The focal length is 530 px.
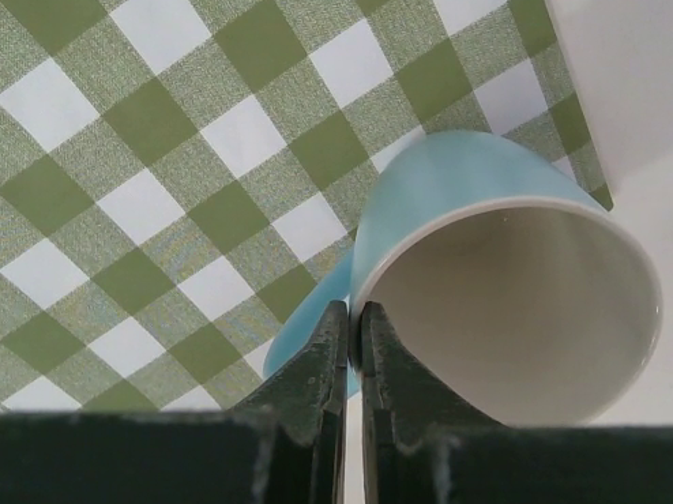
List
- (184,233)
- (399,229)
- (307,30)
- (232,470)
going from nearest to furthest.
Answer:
(232,470), (399,229), (307,30), (184,233)

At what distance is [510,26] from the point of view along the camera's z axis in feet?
0.675

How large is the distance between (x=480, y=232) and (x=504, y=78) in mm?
66

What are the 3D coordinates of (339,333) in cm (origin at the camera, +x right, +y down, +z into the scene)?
(0.1, 1.8, 11.8)

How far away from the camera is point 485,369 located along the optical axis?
0.617ft

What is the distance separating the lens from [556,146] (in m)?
0.233

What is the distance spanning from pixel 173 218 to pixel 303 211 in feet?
0.173

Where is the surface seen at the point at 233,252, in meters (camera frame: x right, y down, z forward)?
(-0.044, 0.000, 0.231)

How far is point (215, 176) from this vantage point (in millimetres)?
214

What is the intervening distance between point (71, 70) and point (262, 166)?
0.243 feet

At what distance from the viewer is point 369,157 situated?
22.1cm

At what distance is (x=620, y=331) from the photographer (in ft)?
0.523

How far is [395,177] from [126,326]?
5.39 inches

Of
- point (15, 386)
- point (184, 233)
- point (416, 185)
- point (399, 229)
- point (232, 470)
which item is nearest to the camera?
point (232, 470)

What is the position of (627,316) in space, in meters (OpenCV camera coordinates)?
(0.089, 0.020, 0.157)

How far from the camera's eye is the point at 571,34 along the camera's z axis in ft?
0.698

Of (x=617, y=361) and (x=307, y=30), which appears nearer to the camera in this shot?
(x=617, y=361)

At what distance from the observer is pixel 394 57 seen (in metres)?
0.204

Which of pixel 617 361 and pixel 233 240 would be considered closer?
pixel 617 361

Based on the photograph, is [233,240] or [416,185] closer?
[416,185]

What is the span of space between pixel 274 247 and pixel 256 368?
0.066 m

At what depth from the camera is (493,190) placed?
0.455 feet

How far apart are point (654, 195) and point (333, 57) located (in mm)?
176
